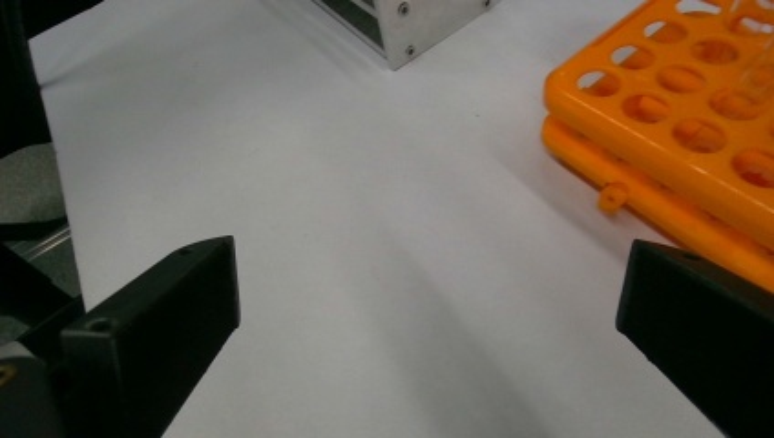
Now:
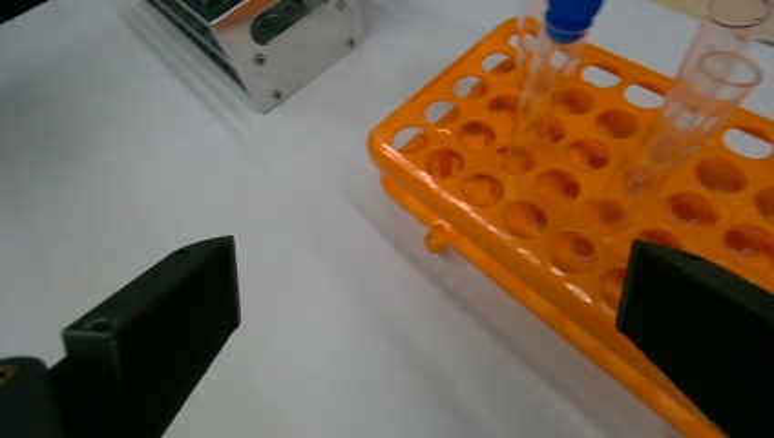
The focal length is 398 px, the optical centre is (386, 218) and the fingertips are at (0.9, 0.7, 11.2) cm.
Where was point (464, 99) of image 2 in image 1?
[659, 43]
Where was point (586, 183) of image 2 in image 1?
out of view
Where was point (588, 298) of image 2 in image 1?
out of view
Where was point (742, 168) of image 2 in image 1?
out of view
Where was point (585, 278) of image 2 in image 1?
out of view
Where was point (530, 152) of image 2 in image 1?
[755, 97]
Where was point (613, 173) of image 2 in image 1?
out of view
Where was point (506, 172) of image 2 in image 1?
[727, 118]
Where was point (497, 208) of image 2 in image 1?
[720, 158]
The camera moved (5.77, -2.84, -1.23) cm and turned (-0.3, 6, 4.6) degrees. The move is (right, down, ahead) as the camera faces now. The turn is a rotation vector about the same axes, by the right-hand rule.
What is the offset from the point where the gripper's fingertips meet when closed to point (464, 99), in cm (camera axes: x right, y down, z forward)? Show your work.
Same point in image 1: (659, 43)
Lens distortion: small
Without the rotation = (659, 43) rotated by (0.3, -6, -4.6) degrees = (589, 33)
Shift in x = 589 - 464 = 125 px
Pixels from centre = 589 - 386 = 203 px
Depth = (focal length × move right - pixels from centre × move ahead) / shift = (398 × 5.77 - 203 × (-1.23)) / 125 = (2296.46 - (-249.69)) / 125 = 2546.15 / 125 = 20.4 cm
Right of the camera = (x - centre x) × depth / focal length = (464 - 386) × 20.4 / 398 = 4.0 cm
Down from the camera = (y - centre y) × depth / focal length = (99 - 218) × 20.4 / 398 = -6.1 cm
Offset = (right, down, depth) - fingertips = (4.0, -6.1, 20.4) - (0.9, 0.7, 11.2) = (3.1, -6.8, 9.2) cm
Between the fingers? no
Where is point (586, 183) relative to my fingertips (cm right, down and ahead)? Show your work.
Same point in image 1: out of view, so can't triangulate
Depth by eye ≈ 16.8 cm
Right of the camera = (x - centre x) × depth / focal length = (586 - 386) × 16.8 / 398 = 8.4 cm
Down from the camera = (y - centre y) × depth / focal length = (183 - 218) × 16.8 / 398 = -1.5 cm
Offset = (right, down, depth) - fingertips = (8.4, -1.5, 16.8) - (0.9, 0.7, 11.2) = (7.5, -2.2, 5.6) cm
Between the fingers? no
